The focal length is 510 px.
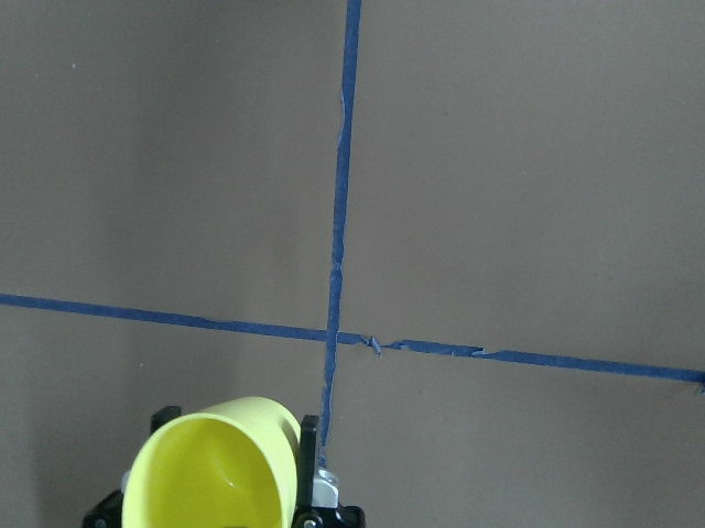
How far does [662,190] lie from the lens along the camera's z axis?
379 mm

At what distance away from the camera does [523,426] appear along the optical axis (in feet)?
1.409

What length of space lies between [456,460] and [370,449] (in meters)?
0.075

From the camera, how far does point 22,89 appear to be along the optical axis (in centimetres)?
40.1

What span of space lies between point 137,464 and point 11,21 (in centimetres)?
36.3

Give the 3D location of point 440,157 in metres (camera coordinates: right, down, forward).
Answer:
(0.065, -0.079, 0.386)

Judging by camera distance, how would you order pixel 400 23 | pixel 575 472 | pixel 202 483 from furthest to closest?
pixel 575 472 → pixel 400 23 → pixel 202 483

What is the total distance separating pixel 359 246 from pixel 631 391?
0.825 feet

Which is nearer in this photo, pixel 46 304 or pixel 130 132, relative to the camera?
pixel 130 132

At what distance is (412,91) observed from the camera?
1.239 feet

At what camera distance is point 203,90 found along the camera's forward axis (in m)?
0.390

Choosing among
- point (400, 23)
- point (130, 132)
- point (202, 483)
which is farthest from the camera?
point (130, 132)

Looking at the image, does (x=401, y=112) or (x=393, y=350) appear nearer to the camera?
(x=401, y=112)

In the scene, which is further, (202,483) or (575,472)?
(575,472)

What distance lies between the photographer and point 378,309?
16.43 inches

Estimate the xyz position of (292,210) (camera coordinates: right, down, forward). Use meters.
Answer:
(-0.049, -0.041, 0.405)

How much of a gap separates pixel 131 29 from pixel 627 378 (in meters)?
0.476

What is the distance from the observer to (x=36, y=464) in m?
0.477

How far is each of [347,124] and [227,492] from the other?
263 mm

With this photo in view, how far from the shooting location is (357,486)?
45.5 cm

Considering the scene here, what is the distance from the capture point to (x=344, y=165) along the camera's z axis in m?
0.394

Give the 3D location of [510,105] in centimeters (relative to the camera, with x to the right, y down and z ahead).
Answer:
(11.5, -11.6, 37.4)

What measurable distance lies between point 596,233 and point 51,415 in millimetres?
496
